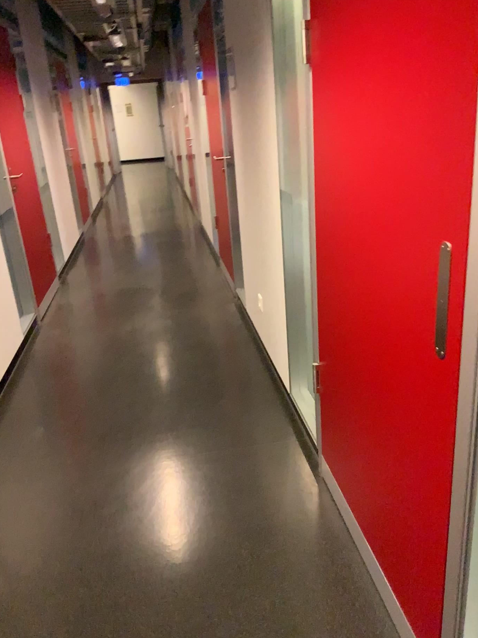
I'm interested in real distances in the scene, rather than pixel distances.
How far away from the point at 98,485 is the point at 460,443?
1649 millimetres

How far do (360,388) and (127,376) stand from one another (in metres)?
1.92

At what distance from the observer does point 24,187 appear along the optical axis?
13.8 feet

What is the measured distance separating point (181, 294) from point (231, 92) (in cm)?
203

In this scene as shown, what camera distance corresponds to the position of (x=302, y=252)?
7.41 ft

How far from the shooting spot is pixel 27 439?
106 inches

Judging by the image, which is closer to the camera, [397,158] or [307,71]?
[397,158]

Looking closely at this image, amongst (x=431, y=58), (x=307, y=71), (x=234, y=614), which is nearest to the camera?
(x=431, y=58)

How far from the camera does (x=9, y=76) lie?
4020 millimetres

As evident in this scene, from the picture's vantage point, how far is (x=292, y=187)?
227 cm

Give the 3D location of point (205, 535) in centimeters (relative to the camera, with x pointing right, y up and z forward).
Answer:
(-12, -76, 197)

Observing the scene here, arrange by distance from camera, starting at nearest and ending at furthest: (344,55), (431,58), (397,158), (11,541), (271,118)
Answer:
(431,58), (397,158), (344,55), (11,541), (271,118)

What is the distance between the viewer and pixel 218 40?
11.9 feet

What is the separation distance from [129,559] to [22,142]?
11.0 feet

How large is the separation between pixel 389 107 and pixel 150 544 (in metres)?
1.59

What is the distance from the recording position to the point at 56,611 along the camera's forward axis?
1.72 meters

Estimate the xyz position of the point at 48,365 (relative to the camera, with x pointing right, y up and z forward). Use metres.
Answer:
(-1.19, -0.29, 3.48)

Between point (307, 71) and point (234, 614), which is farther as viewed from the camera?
point (307, 71)

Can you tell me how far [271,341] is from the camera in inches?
112

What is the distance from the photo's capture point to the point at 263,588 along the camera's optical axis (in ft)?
5.70

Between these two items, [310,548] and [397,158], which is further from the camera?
[310,548]

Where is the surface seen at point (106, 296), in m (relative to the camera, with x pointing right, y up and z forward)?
(-1.13, 0.19, 4.70)

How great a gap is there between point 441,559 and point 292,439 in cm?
131
